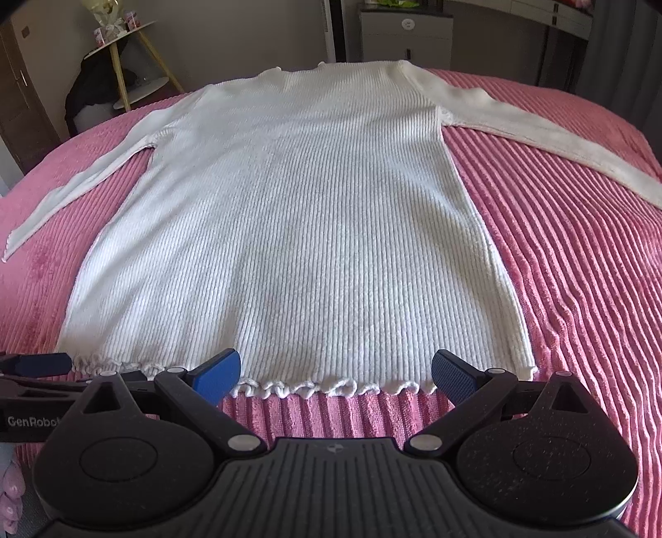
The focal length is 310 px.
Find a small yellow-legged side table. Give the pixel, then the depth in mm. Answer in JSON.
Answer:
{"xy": [120, 77], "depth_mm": 1061}

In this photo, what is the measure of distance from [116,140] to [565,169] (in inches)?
28.11

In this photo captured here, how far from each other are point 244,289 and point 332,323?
0.08m

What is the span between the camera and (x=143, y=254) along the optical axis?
258 millimetres

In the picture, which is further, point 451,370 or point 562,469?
point 451,370

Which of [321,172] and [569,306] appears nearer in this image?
[569,306]

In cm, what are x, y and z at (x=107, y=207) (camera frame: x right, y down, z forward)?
(-30.2, -10.0, 31.8)

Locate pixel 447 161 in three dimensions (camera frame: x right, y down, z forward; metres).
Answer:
(0.114, -0.126, 0.287)

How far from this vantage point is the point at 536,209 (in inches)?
10.04

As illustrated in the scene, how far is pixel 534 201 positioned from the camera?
25.9cm

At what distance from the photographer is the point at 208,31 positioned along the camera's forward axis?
3.990 feet

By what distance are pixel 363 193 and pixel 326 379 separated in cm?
16.5

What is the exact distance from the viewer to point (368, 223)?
252 mm

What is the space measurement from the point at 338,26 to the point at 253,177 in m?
1.33

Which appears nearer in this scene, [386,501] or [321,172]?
[386,501]

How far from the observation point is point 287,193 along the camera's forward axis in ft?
0.93

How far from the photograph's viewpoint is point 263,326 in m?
0.22

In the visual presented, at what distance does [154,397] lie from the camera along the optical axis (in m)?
0.08

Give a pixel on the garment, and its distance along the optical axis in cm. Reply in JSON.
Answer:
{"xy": [298, 214], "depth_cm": 26.7}
